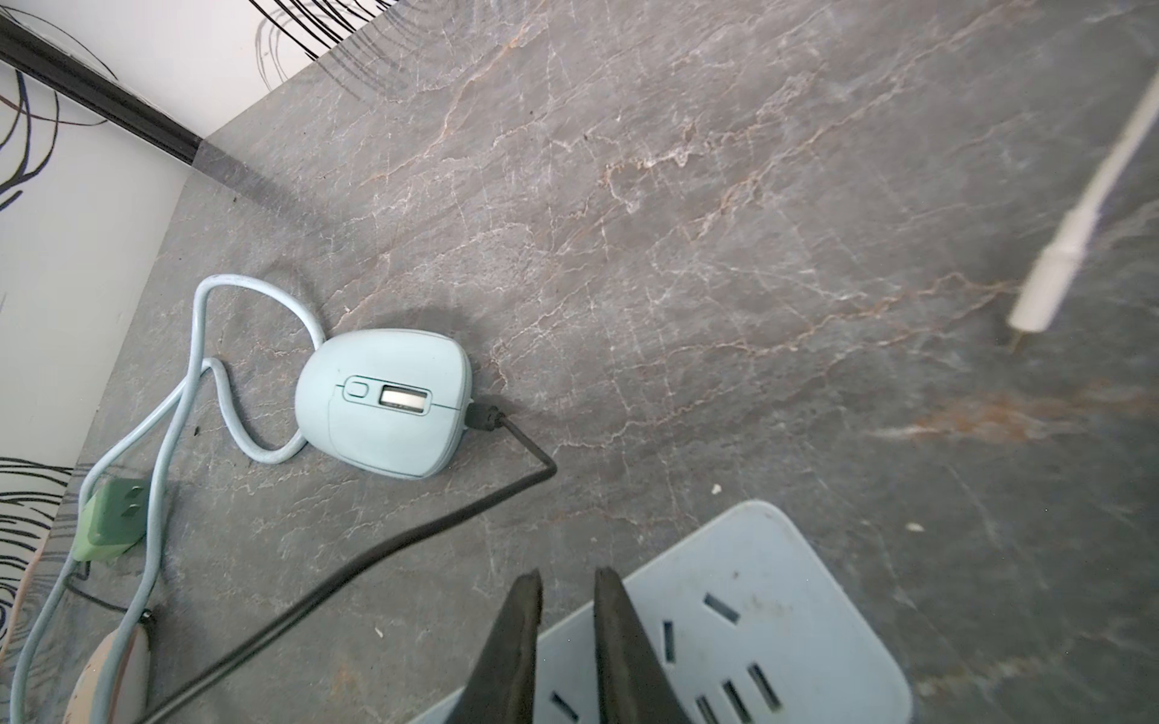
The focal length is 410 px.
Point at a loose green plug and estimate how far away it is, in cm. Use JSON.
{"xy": [113, 520], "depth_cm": 28.3}
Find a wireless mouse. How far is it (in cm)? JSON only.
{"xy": [384, 402], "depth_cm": 16.2}
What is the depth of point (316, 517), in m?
0.210
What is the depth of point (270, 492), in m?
0.235
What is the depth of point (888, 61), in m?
0.133
